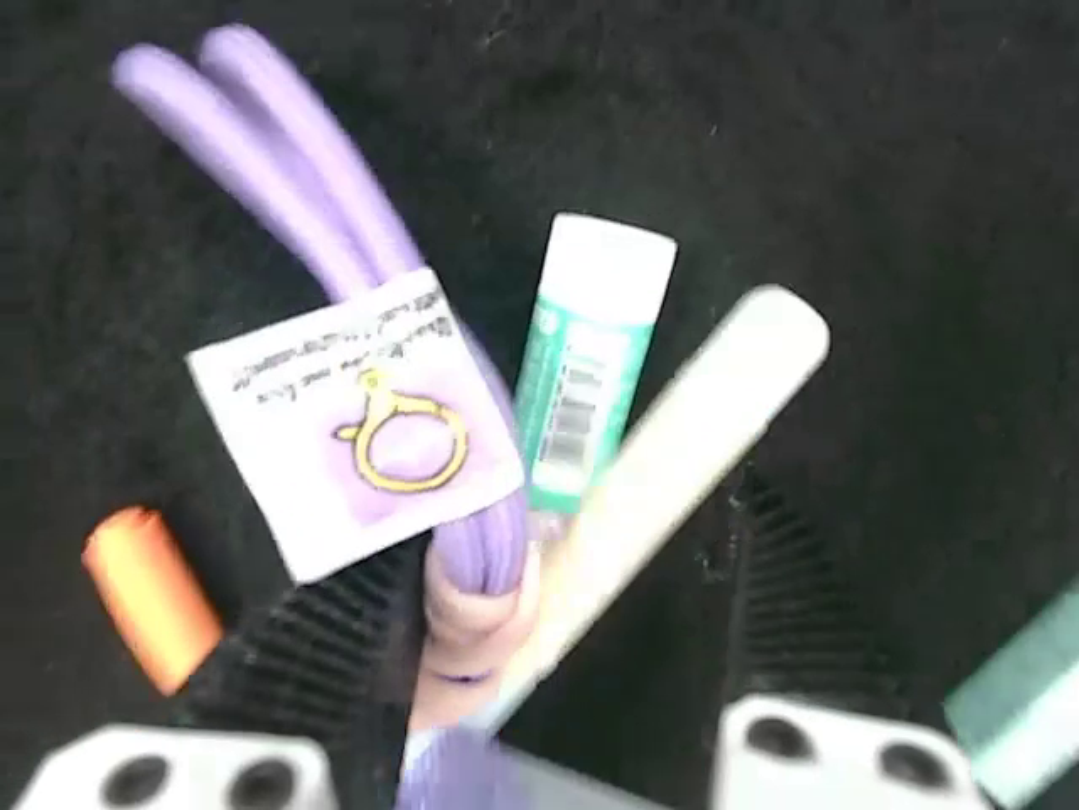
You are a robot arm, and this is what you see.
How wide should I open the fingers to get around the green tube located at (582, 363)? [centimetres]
2.0 cm.
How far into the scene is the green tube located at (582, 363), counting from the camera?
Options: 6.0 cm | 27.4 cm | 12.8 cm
12.8 cm
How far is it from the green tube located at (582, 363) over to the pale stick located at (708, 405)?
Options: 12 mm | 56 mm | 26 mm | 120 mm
26 mm
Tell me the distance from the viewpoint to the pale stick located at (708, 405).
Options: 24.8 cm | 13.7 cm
13.7 cm
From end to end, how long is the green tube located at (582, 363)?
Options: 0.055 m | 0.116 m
0.055 m
